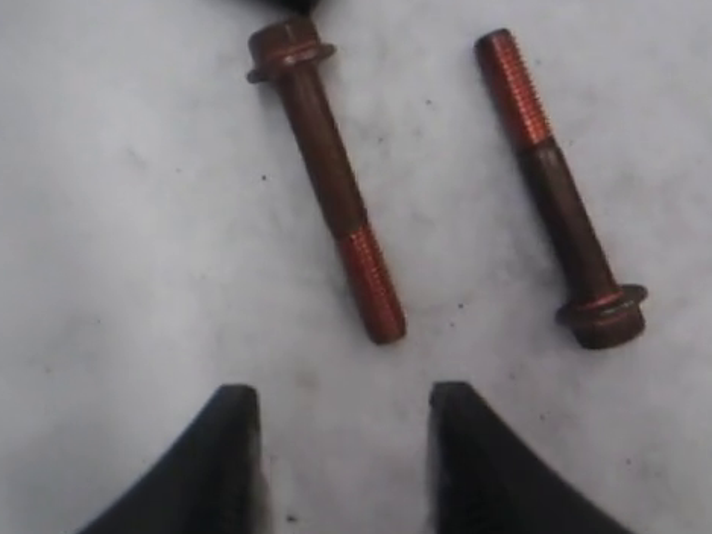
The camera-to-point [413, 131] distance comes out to 171 millimeters.
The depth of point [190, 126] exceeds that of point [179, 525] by 89 millimeters.
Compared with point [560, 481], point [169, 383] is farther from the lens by 85 millimeters.
